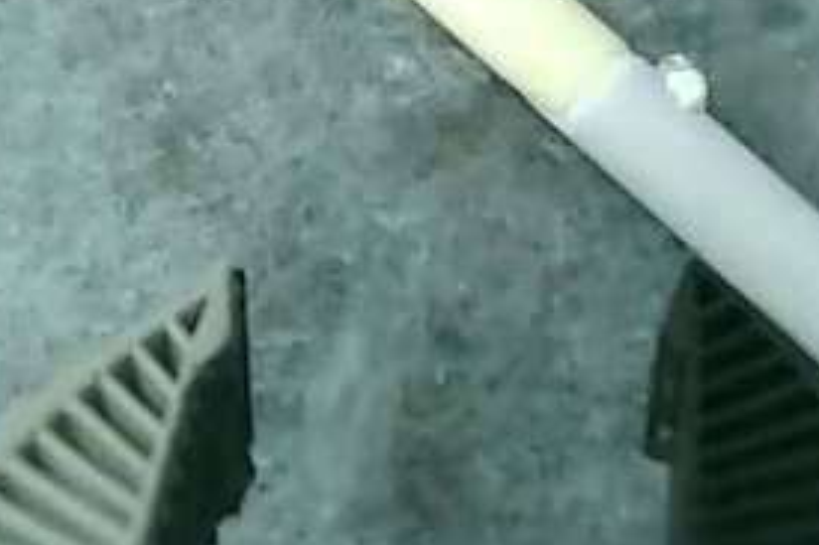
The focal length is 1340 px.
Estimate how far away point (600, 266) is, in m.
0.152
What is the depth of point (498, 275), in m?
0.152
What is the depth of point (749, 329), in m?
0.124
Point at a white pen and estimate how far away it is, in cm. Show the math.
Position in the image: (626, 117)
Edges: (595, 162), (686, 60)
Span in the image = √((686 - 595)² + (162 - 60)²) = 137 px
Actual span ≈ 1.5 cm
Depth = focal length · actual span / span in the image = 1340 · 1.5 / 137 = 14.7 cm
